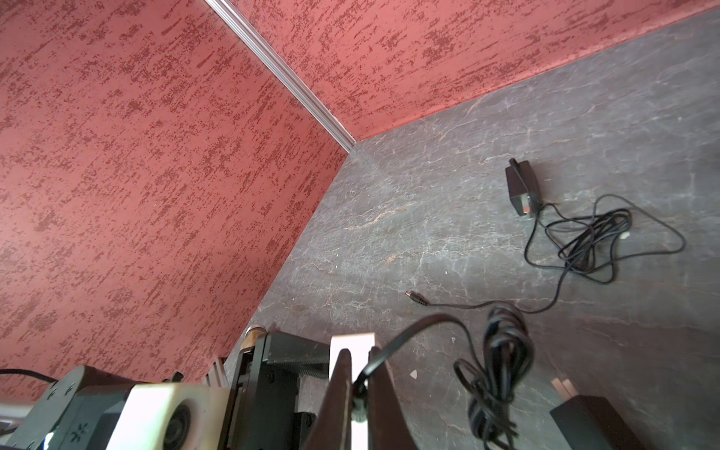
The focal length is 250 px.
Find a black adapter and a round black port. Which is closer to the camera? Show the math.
Black adapter: pixel (523, 189), depth ~ 28.0 cm
Round black port: pixel (178, 425), depth ~ 11.2 cm
Comparison: 11.2 < 28.0
Closer to the camera: round black port
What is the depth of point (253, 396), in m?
0.162
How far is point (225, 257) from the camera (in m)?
0.696
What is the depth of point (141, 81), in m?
0.585
